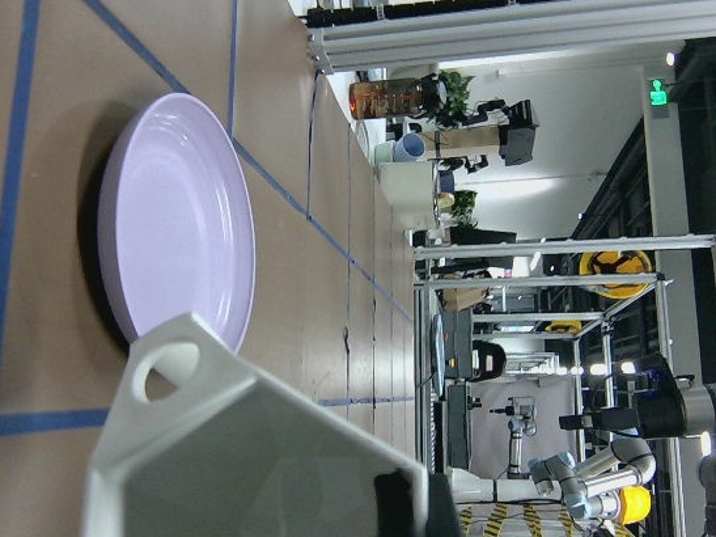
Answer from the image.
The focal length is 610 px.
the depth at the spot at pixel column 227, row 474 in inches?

Approx. 7.2 inches.

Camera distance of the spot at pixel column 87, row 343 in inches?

Approx. 13.3 inches.

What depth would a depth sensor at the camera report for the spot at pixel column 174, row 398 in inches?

Approx. 7.7 inches.

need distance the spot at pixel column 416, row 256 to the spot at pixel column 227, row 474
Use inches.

Approx. 76.5 inches.

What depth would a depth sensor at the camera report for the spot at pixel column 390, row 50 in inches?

Approx. 31.0 inches.

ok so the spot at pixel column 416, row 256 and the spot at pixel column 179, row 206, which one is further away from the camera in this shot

The spot at pixel column 416, row 256.

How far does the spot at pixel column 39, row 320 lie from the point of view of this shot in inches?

Approx. 12.0 inches.

